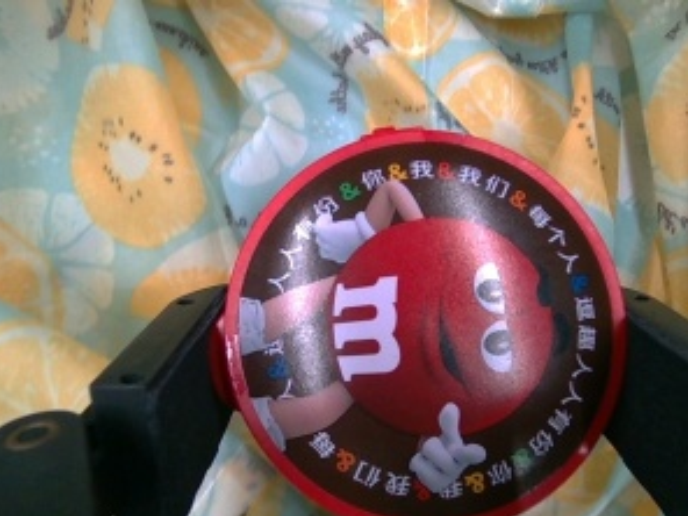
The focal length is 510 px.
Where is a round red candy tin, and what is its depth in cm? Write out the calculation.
Position in the image: (424, 312)
Edges: (283, 190), (567, 474)
Size in pixels = sqrt((567 - 283)**2 + (474 - 190)**2) = 402 px
Real size ~ 6.4 cm
Depth = focal length * real size / size in pixels = 510 * 6.4 / 402 = 8.1 cm
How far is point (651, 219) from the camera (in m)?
0.16
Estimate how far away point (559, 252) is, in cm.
8.1
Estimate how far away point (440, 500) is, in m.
0.08
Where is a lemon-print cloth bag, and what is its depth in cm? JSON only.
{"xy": [96, 129], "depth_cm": 13.5}
